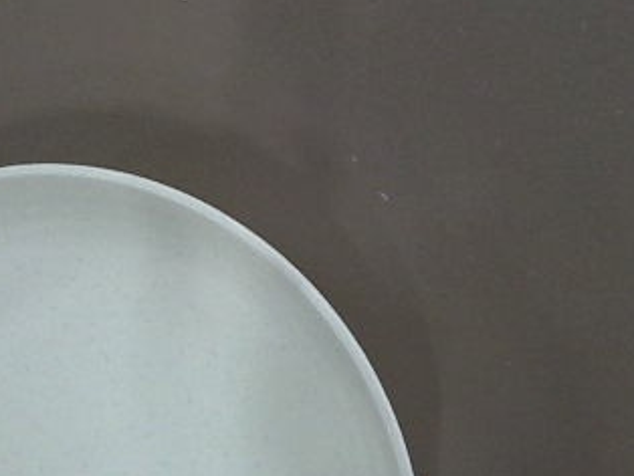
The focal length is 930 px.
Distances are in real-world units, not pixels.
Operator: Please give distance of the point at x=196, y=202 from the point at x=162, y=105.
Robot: I get 0.027 meters.
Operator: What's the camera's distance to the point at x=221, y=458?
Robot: It's 0.253 meters away.
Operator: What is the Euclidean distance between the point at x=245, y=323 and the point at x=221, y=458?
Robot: They're about 0.039 meters apart.
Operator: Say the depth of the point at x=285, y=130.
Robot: Somewhere near 0.233 meters.
